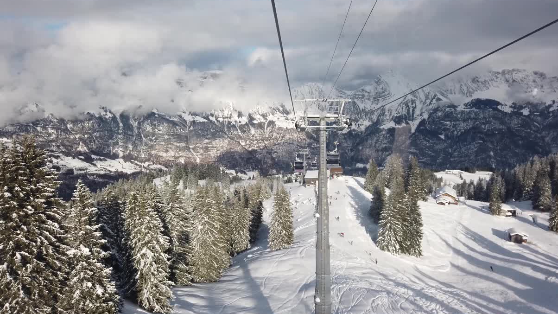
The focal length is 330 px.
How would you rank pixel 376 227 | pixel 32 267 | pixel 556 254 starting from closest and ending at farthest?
pixel 32 267
pixel 556 254
pixel 376 227

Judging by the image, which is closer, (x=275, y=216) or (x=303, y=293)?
(x=303, y=293)

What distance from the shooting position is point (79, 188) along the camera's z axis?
66.4 ft

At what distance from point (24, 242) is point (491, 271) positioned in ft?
185

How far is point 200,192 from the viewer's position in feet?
141

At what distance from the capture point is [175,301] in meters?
30.3

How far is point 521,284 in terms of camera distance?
42447mm

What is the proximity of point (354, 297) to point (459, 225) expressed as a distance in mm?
50388

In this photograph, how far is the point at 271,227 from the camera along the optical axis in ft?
179

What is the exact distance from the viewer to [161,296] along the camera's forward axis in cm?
2620

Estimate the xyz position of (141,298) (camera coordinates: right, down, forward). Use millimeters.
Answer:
(-10832, 11201, 25948)

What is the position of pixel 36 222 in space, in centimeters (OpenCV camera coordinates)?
(-1184, 320, 1609)

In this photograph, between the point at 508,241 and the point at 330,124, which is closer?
the point at 330,124

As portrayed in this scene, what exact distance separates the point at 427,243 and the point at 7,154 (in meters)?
62.5

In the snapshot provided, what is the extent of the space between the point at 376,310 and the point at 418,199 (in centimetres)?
5108

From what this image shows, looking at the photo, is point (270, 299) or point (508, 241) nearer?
point (270, 299)

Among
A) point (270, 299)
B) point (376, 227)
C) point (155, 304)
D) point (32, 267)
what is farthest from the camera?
point (376, 227)

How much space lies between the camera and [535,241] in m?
59.6

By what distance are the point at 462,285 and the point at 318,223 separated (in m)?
42.0

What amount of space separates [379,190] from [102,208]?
2093 inches

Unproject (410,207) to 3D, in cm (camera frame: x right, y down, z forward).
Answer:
(2279, 870, 5640)

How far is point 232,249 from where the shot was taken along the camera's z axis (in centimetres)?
5566

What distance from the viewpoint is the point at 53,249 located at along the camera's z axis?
16.7 meters
